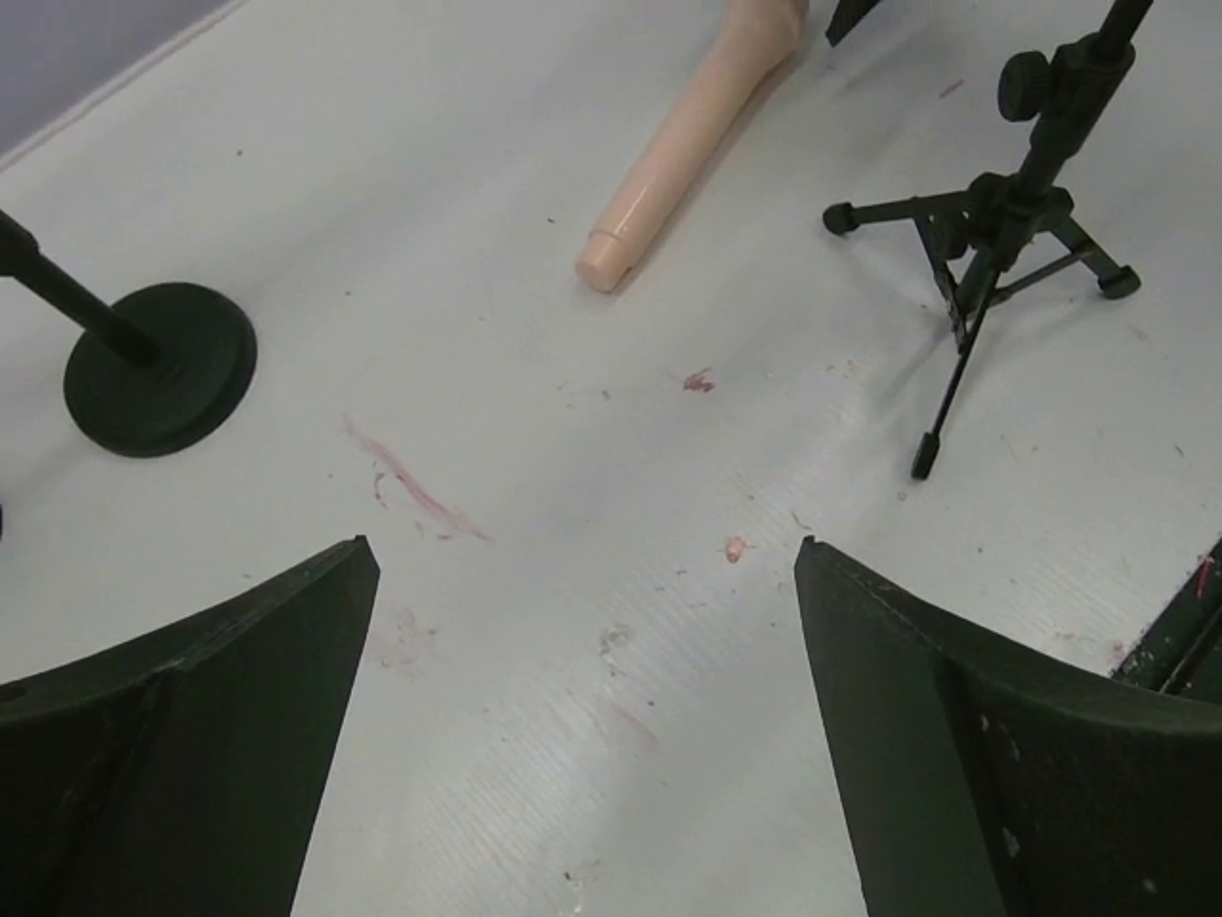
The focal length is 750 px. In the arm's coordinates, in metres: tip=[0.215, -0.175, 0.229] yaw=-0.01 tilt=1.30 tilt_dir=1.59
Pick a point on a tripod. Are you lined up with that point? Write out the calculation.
Tripod: at (995, 218)
Where the gripper would land if lowered vertically: (655, 699)
Gap right in the picture ~ 0.156 m
Gap up in the picture ~ 0.182 m
Picture right, in the arm's axes = (cos(yaw), sin(yaw)) = (cos(-0.01), sin(-0.01)) = (1.000, -0.010)
Picture up, in the arm's axes = (-sin(yaw), cos(yaw)) = (0.010, 1.000)
Move = gap right * picture right + gap up * picture up = 0.156 * (1.000, -0.010) + 0.182 * (0.010, 1.000) = (0.158, 0.180) m
Goal = tip + move = (0.215, -0.175) + (0.158, 0.180) = (0.373, 0.005) m
Length of the move = sqrt(0.158**2 + 0.180**2) = 0.240 m
Lined up (within 0.02 m)? 0.240 >= 0.02, so no
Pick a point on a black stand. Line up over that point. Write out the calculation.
Black stand: at (159, 373)
Where the gripper would land if lowered vertically: (655, 699)
Gap right in the picture ~ -0.273 m
Gap up in the picture ~ 0.176 m
Picture right, in the arm's axes = (cos(yaw), sin(yaw)) = (cos(-0.01), sin(-0.01)) = (1.000, -0.010)
Picture up, in the arm's axes = (-sin(yaw), cos(yaw)) = (0.010, 1.000)
Move = gap right * picture right + gap up * picture up = -0.273 * (1.000, -0.010) + 0.176 * (0.010, 1.000) = (-0.271, 0.179) m
Goal = tip + move = (0.215, -0.175) + (-0.271, 0.179) = (-0.056, 0.004) m
Length of the move = sqrt((-0.271)**2 + 0.179**2) = 0.325 m
Already lined up (within 0.02 m)? 0.325 >= 0.02, so no
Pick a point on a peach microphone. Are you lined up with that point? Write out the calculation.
Peach microphone: at (760, 29)
Where the gripper would land if lowered vertically: (655, 699)
Gap right in the picture ~ 0.076 m
Gap up in the picture ~ 0.373 m
Picture right, in the arm's axes = (cos(yaw), sin(yaw)) = (cos(-0.01), sin(-0.01)) = (1.000, -0.010)
Picture up, in the arm's axes = (-sin(yaw), cos(yaw)) = (0.010, 1.000)
Move = gap right * picture right + gap up * picture up = 0.076 * (1.000, -0.010) + 0.373 * (0.010, 1.000) = (0.080, 0.372) m
Goal = tip + move = (0.215, -0.175) + (0.080, 0.372) = (0.295, 0.197) m
Length of the move = sqrt(0.080**2 + 0.372**2) = 0.381 m
Lined up (within 0.02 m)? 0.381 >= 0.02, so no
